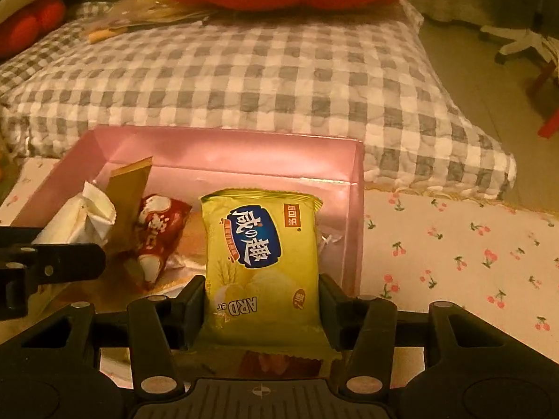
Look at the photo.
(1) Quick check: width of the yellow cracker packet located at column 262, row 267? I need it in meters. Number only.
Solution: 0.042
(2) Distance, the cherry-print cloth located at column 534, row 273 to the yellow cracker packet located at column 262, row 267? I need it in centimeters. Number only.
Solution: 22.1
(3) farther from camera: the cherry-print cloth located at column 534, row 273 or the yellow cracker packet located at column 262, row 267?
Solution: cherry-print cloth
